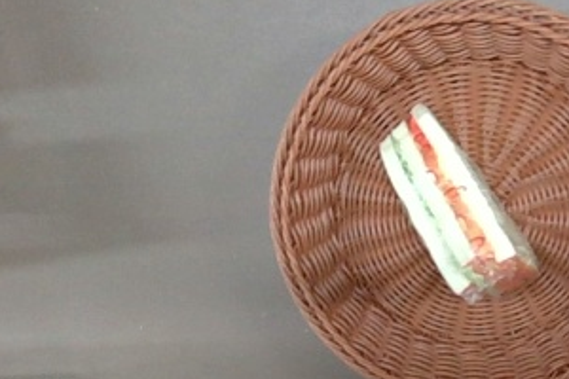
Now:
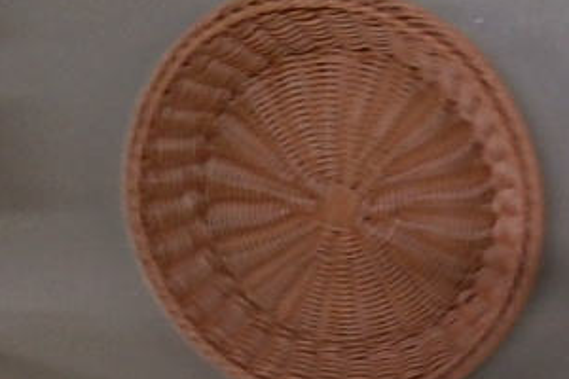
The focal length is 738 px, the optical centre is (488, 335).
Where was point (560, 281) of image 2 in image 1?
out of view
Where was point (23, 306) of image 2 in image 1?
[150, 339]
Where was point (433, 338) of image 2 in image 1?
out of view
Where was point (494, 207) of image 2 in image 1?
out of view
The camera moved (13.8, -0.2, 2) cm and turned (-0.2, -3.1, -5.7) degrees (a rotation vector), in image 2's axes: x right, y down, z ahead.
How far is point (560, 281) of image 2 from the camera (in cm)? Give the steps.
Same point in image 1: out of view, so can't triangulate
Estimated depth ≈ 55.5 cm
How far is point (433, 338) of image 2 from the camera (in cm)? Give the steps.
Same point in image 1: out of view, so can't triangulate
Estimated depth ≈ 54.7 cm
